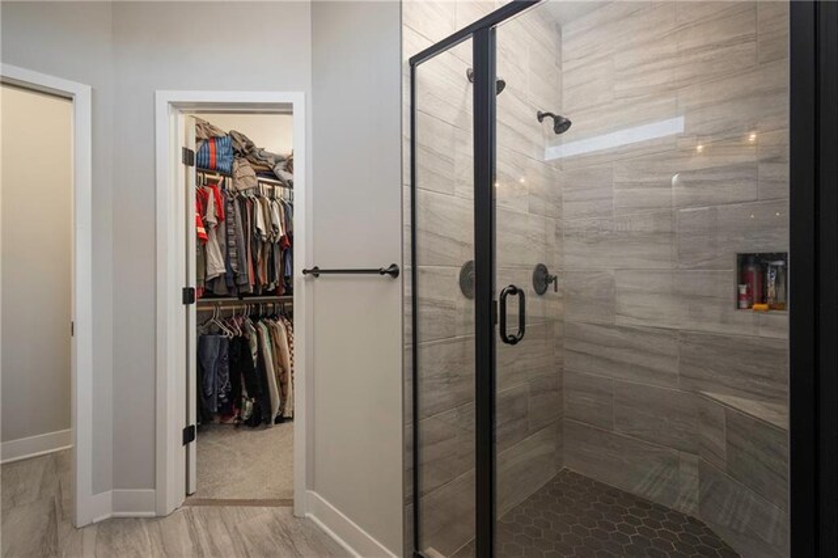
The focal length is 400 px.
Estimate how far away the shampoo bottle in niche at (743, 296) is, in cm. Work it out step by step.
Opposite edges: (741, 284), (744, 309)
True span ≈ 9.2 cm
Span in pixels = sqrt((744 - 741)^2 + (309 - 284)^2) = 25 px
Distance from the camera = focal length * true span / span in pixels = 400 * 9.2 / 25 = 147.2 cm
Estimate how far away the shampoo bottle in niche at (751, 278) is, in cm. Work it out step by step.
Opposite edges: (751, 255), (754, 305)
True span ≈ 17.7 cm
Span in pixels = sqrt((754 - 751)^2 + (305 - 255)^2) = 50 px
Distance from the camera = focal length * true span / span in pixels = 400 * 17.7 / 50 = 141.6 cm
